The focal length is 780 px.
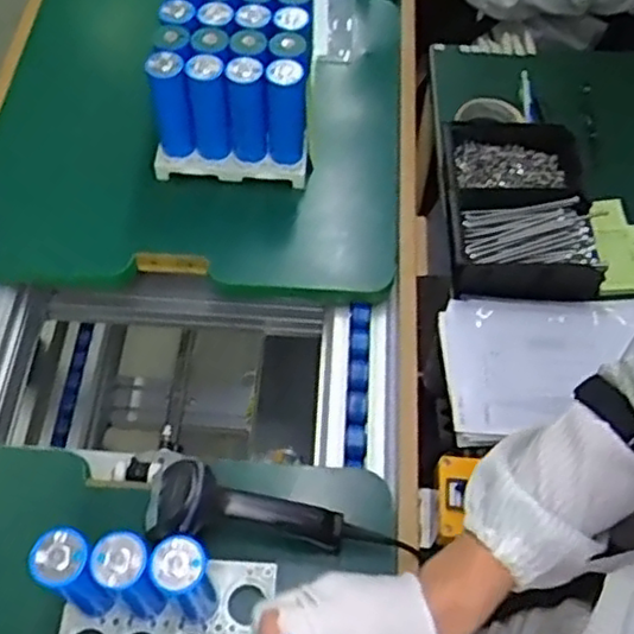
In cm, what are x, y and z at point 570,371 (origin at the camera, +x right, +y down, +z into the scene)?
(27.1, 5.8, 83.1)

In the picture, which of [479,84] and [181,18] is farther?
[479,84]

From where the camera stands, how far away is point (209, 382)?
56.10 inches

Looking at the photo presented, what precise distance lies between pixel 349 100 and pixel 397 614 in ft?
2.465

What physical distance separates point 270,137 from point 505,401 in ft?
1.299

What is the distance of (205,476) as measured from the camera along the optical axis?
2.237ft

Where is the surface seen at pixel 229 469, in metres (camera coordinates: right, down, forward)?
(-0.078, 0.136, 0.694)

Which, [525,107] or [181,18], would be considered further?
[525,107]

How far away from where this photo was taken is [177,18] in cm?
86.7

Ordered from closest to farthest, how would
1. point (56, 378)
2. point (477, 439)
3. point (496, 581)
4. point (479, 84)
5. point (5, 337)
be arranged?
point (496, 581)
point (477, 439)
point (5, 337)
point (479, 84)
point (56, 378)

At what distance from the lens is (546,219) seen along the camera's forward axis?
2.898 feet

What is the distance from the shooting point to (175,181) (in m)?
0.938

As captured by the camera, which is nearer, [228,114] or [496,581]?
[496,581]

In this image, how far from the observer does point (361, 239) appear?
0.868 m

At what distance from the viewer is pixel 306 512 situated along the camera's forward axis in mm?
684

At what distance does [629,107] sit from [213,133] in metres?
0.563

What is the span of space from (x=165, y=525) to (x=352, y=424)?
23.4 cm

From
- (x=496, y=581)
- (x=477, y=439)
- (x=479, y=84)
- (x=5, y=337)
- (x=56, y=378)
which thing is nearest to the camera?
(x=496, y=581)

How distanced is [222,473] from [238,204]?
1.222 ft

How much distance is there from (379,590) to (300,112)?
54.6cm

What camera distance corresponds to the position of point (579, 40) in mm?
1274

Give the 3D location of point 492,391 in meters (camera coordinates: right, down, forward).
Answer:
(0.184, 0.078, 0.818)

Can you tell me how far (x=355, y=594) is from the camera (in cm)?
48.9
